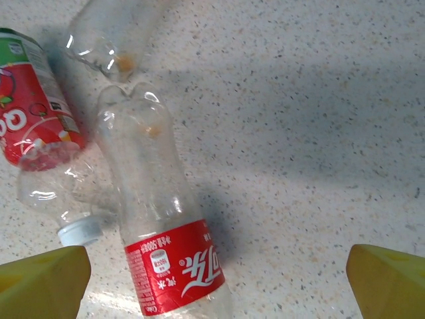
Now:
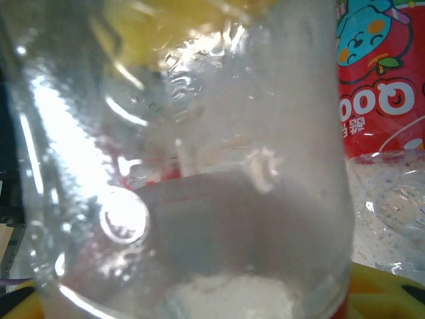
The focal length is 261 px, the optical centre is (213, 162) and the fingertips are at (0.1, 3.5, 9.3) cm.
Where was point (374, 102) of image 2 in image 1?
[5, 126]
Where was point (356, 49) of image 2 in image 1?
out of view
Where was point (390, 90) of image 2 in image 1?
[11, 116]
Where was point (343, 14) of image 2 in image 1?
out of view
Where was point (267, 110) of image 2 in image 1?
out of view
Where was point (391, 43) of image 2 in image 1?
[4, 88]
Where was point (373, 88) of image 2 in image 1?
[2, 118]
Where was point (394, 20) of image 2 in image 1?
[2, 75]
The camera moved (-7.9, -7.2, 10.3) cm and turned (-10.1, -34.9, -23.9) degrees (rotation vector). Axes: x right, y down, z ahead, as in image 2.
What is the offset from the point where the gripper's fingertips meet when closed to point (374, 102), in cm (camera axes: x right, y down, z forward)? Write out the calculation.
In image 1: (5, 126)
Lens distortion: small
Without the rotation = (5, 126) rotated by (10.1, 34.9, 23.9) degrees = (222, 50)
Parallax in x = 222 − 374 = -152 px
Pixels from centre = 222 − 213 = 9 px
Depth = (focal length × move right − pixels from centre × move ahead) ÷ parallax = (261 × (-7.9) − 9 × 10.3) ÷ (-152) = (-2061.9 − 92.7) ÷ (-152) = -2154.6 ÷ (-152) = 14.2 cm
Right of the camera = (x − centre x) × depth ÷ focal length = (374 − 213) × 14.2 ÷ 261 = 8.8 cm
Down from the camera = (y − centre y) × depth ÷ focal length = (102 − 162) × 14.2 ÷ 261 = -3.3 cm
Offset = (right, down, depth) − fingertips = (8.8, -3.3, 14.2) − (0.1, 3.5, 9.3) = (8.7, -6.8, 4.9) cm
Between the fingers? no
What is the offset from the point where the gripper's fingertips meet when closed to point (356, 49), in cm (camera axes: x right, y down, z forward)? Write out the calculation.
In image 1: out of view, so can't triangulate
Estimated depth ≈ 14.9 cm
Right of the camera = (x − centre x) × depth ÷ focal length = (356 − 213) × 14.9 ÷ 261 = 8.2 cm
Down from the camera = (y − centre y) × depth ÷ focal length = (49 − 162) × 14.9 ÷ 261 = -6.5 cm
Offset = (right, down, depth) − fingertips = (8.2, -6.5, 14.9) − (0.1, 3.5, 9.3) = (8.1, -10.0, 5.6) cm
Between the fingers? no
